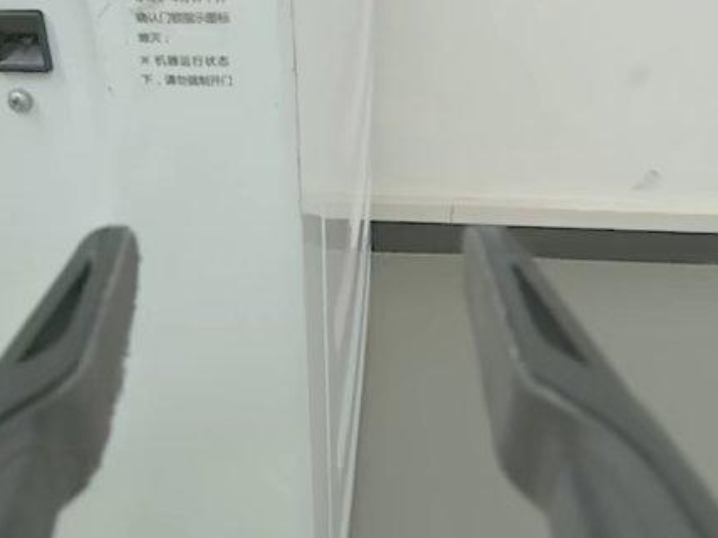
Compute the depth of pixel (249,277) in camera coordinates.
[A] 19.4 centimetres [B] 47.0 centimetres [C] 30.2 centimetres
C
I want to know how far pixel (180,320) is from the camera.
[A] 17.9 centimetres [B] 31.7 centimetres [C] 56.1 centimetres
B
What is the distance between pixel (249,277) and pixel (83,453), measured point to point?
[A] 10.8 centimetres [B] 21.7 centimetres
B
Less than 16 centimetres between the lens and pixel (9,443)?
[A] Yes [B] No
A
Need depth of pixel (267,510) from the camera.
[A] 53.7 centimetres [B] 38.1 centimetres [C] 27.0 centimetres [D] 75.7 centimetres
B
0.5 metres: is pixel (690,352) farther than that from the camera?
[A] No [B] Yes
B
